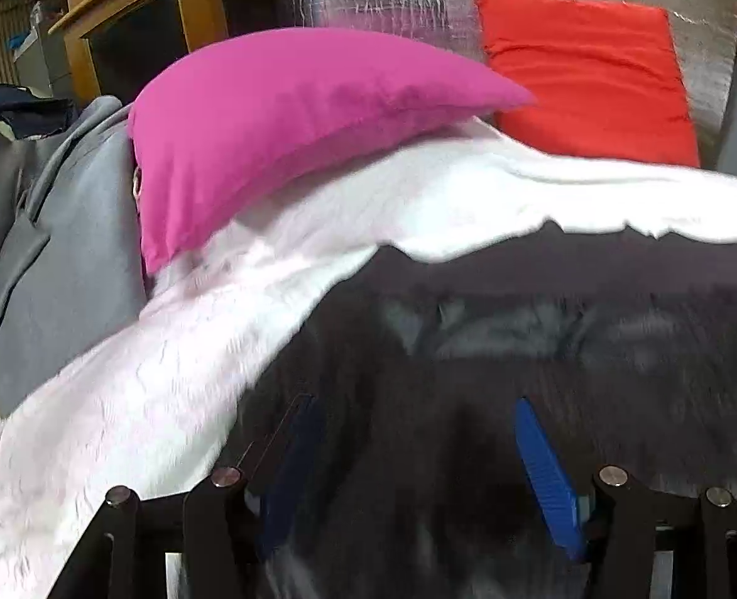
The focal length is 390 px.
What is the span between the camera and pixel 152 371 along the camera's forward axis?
9.44 inches

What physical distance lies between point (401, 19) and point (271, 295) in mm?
594

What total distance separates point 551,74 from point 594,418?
1.672ft

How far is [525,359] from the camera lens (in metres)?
0.167

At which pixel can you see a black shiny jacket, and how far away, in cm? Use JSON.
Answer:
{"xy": [604, 374], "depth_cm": 15.1}

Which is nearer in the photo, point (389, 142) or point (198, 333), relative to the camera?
point (198, 333)

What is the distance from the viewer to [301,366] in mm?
186

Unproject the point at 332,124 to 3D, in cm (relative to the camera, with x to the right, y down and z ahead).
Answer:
(-3.2, -14.0, 28.8)

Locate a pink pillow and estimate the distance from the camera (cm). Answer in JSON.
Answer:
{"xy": [290, 122], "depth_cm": 27.9}

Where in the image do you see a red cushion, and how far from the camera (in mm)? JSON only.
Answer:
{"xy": [592, 72], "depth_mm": 426}

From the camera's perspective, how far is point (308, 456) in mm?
94

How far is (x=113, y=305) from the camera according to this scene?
31.9 centimetres

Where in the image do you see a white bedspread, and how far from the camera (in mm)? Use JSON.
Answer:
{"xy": [133, 393], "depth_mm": 227}

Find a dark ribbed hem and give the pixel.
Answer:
(573, 267)

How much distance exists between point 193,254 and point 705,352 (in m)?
0.418

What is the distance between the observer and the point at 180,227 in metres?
0.274

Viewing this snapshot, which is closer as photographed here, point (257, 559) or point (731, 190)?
point (257, 559)

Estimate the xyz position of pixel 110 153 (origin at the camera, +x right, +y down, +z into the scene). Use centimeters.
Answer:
(-30.1, -16.3, 34.5)

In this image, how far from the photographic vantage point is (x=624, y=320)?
0.165 meters

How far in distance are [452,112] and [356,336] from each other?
0.257 metres

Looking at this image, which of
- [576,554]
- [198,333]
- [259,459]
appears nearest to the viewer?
[576,554]

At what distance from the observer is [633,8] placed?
1.324 ft
